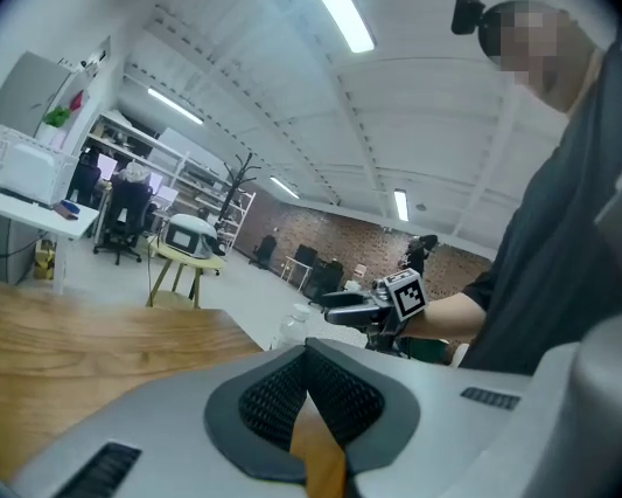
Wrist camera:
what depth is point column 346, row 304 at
Looks like 36 centimetres.
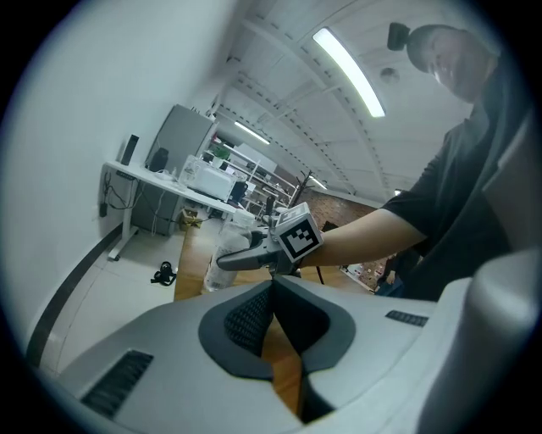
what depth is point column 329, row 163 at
Looks like 358 centimetres.
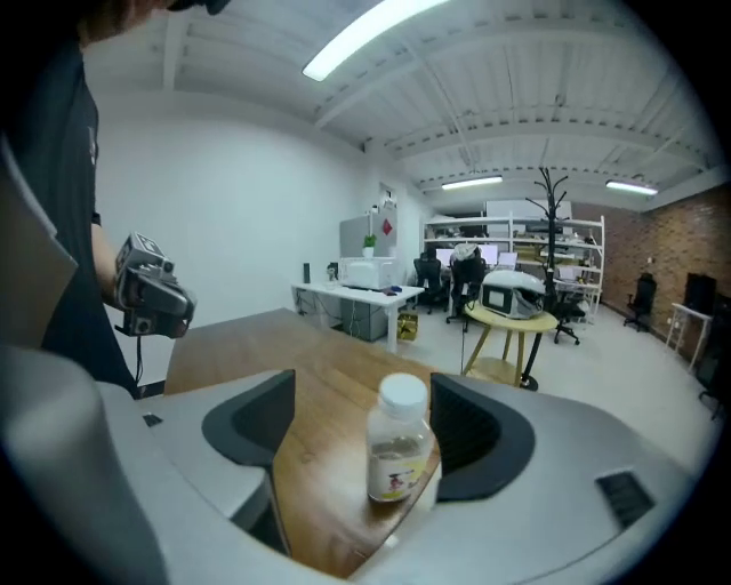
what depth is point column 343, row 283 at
Looks like 153 centimetres.
